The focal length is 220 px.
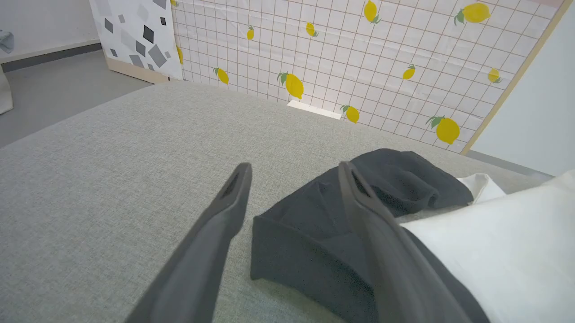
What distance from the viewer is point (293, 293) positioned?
158 mm

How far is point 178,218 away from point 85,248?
0.069m

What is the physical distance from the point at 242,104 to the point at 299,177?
19.2 cm

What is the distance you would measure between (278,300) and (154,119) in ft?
0.945

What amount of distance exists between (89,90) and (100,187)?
1159 millimetres

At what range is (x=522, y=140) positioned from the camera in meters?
0.820

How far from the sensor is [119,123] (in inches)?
11.65

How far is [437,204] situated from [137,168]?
0.320m

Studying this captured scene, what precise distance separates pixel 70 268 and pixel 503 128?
3.967 feet

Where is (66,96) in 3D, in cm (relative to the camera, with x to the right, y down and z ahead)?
(-98.2, -25.7, 94.3)

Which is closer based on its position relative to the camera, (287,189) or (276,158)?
(287,189)

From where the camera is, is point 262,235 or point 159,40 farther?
point 159,40

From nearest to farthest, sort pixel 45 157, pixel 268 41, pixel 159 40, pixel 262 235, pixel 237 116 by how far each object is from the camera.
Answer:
1. pixel 262 235
2. pixel 45 157
3. pixel 237 116
4. pixel 268 41
5. pixel 159 40

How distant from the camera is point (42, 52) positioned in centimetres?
117.7

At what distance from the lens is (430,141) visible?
2.568ft

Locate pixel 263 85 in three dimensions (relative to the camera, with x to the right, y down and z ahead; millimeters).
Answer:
(-97, -286, 923)

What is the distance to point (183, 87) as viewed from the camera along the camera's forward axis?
16.26 inches

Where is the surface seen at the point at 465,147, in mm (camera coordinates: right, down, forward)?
(623, -22, 762)

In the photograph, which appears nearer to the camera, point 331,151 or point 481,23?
point 331,151

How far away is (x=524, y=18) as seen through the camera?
534 millimetres

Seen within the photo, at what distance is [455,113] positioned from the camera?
71.4 centimetres

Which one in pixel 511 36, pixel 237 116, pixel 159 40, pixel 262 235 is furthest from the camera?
pixel 159 40

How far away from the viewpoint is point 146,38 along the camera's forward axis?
99.7 cm
